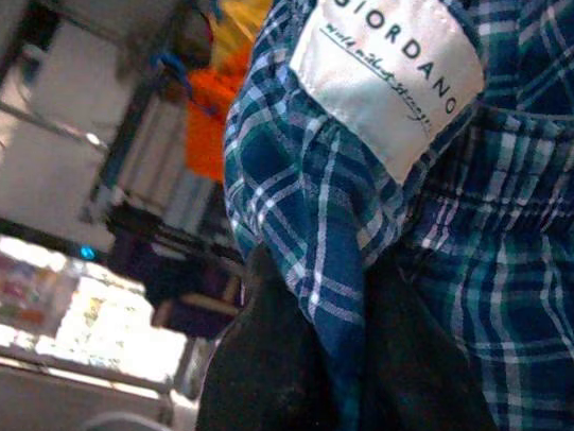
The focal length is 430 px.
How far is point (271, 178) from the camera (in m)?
0.080
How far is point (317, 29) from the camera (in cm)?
7.2
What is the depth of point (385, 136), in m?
0.071
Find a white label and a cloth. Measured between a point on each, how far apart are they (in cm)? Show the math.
White label: at (388, 64), depth ≈ 6.8 cm
Cloth: at (336, 251), depth ≈ 6.4 cm
Offset in the image plane ≈ 3.1 cm
Depth offset = 6.8 − 6.4 = 0.4 cm
Total distance = √(offset in the image plane² + depth offset²) = √(3.1² + 0.4²) = 3.1 cm
